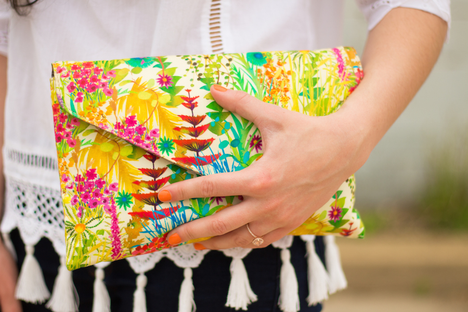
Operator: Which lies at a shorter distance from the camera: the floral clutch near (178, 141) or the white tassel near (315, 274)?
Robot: floral clutch
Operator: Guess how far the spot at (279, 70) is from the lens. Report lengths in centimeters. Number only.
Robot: 33.6
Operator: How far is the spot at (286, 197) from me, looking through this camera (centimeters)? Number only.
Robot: 30.4
